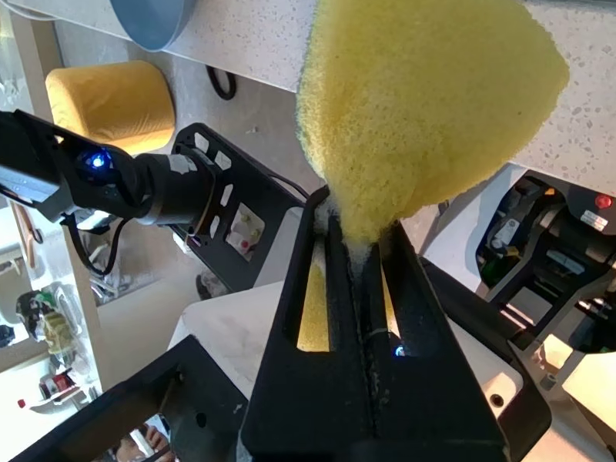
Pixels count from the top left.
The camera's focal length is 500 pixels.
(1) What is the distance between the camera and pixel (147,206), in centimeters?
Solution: 55 cm
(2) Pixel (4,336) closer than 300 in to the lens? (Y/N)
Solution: Y
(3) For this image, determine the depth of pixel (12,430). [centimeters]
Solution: 333 cm
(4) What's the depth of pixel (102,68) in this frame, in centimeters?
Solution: 218 cm
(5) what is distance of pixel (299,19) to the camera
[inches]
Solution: 17 in
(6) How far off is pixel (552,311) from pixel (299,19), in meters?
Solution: 0.73 m
